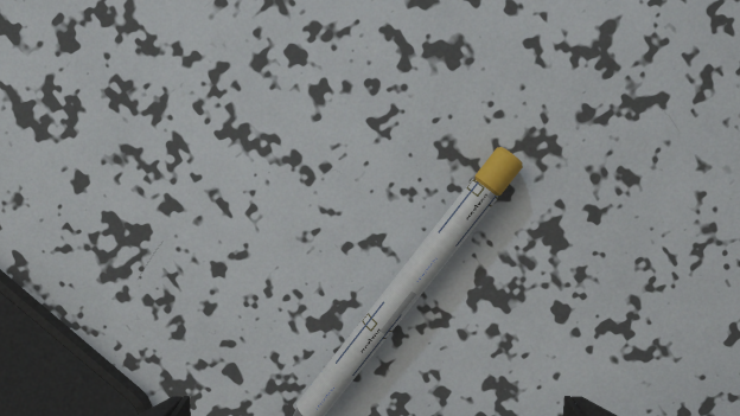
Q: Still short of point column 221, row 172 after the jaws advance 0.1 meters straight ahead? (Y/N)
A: N.
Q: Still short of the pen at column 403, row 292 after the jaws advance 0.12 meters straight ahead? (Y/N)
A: N.
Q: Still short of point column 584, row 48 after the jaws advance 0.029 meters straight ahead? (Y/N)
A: Y.
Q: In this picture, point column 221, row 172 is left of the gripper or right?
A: Hmm, left.
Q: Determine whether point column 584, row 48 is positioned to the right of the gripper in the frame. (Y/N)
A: Y.
